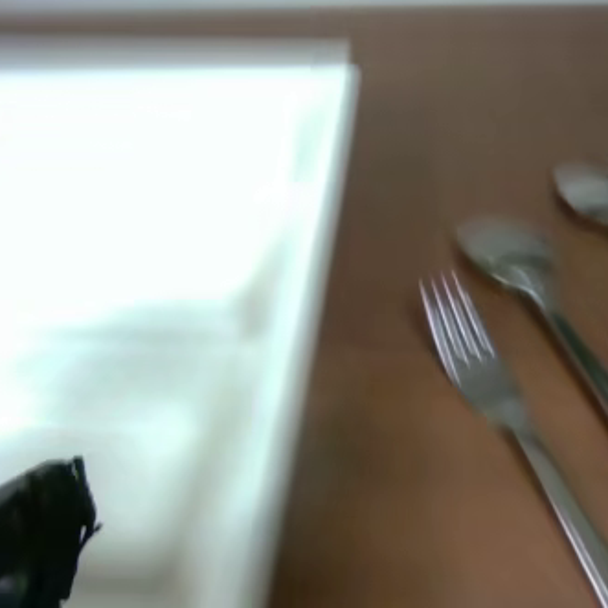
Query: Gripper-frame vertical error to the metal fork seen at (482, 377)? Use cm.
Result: You'd move 8.6 cm down.
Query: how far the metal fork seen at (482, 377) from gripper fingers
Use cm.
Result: It's 18.9 cm.
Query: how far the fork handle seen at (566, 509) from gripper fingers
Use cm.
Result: It's 16.7 cm.
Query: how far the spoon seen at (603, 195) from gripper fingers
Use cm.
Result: It's 31.3 cm.
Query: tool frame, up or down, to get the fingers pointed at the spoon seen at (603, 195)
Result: Go down.
